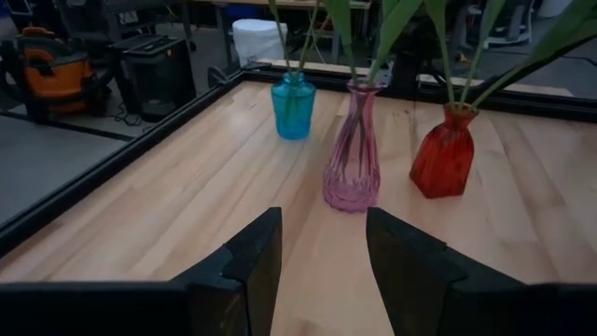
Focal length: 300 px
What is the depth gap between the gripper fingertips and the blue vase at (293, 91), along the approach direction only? 374 millimeters
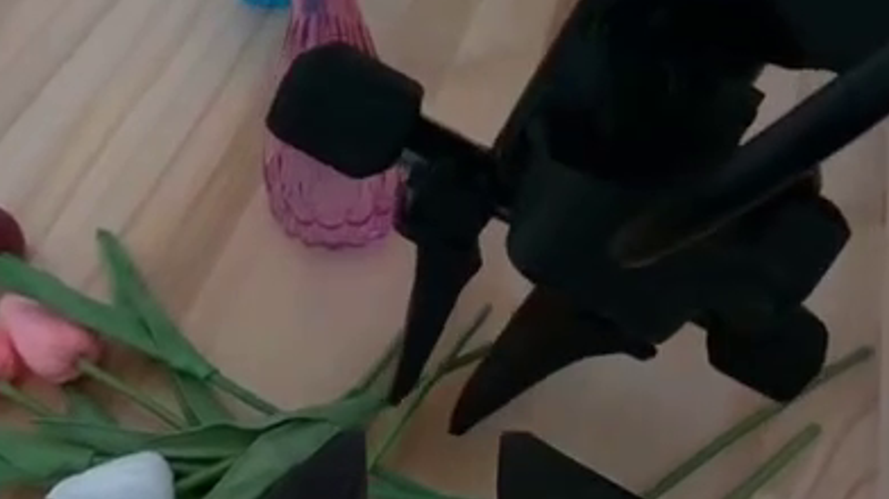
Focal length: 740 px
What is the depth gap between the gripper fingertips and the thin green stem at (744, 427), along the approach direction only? 179 millimeters
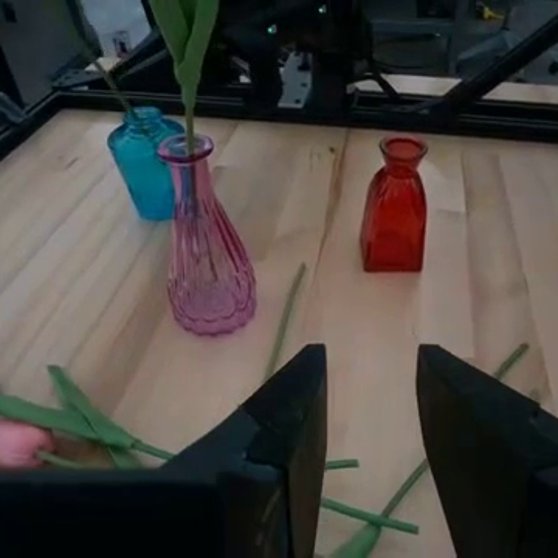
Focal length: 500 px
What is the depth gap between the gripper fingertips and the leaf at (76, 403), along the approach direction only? 188 millimeters
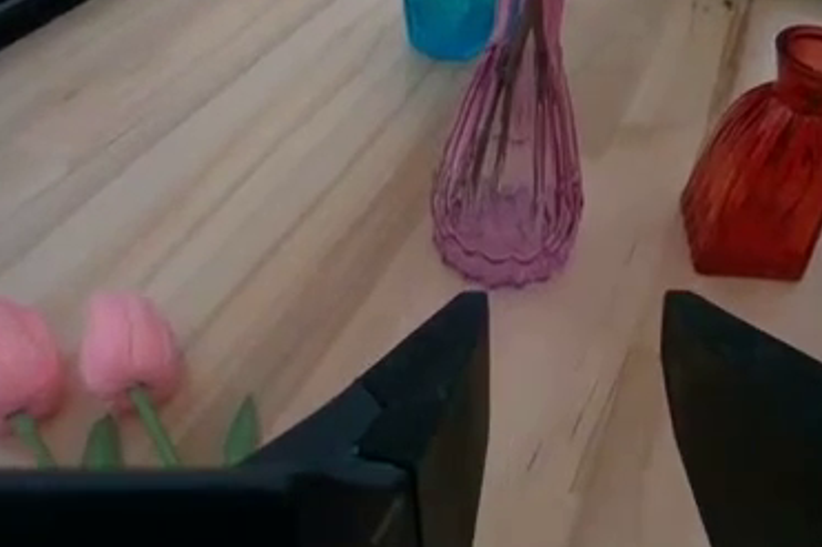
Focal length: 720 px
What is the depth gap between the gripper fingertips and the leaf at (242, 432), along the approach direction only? 120 millimeters
